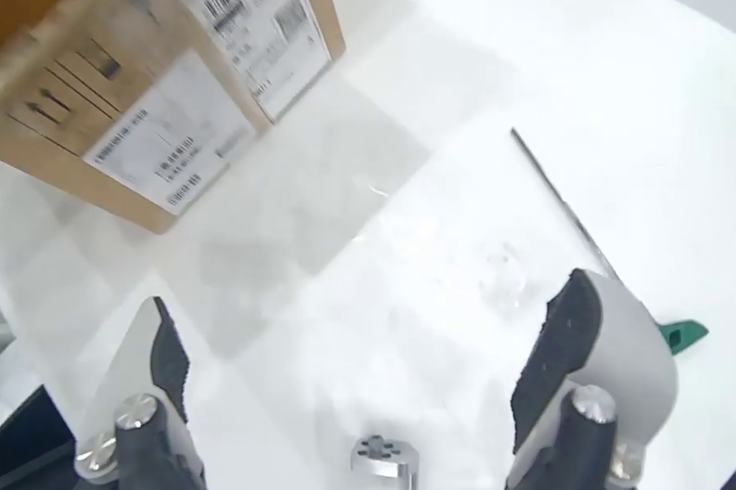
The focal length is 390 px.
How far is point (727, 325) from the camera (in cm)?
23.4
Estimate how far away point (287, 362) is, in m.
0.292
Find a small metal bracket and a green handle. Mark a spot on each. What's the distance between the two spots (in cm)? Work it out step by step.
Small metal bracket: at (389, 459), depth ~ 24.3 cm
Green handle: at (682, 333), depth ~ 22.7 cm
Difference in the image plane ~ 19.8 cm
Depth difference = 24.3 - 22.7 = 1.6 cm
Total distance = sqrt(difference in the image plane**2 + depth difference**2) = sqrt(19.8**2 + 1.6**2) = 19.9 cm
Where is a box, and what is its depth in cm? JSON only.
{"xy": [188, 66], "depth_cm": 24.7}
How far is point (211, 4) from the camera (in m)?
0.229
